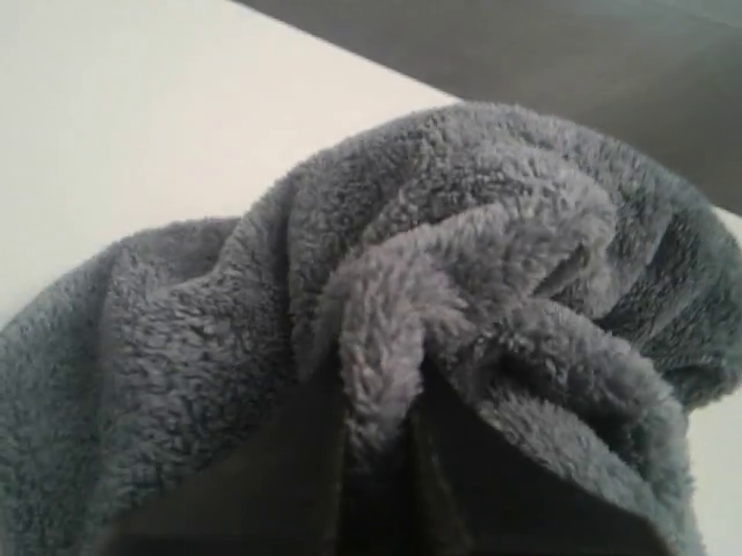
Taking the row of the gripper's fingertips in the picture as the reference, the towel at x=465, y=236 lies above it.
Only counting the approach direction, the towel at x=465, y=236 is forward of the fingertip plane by 0.8 cm.
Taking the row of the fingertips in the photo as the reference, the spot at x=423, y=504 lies below it.
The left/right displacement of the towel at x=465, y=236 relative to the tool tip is 1.8 cm right.
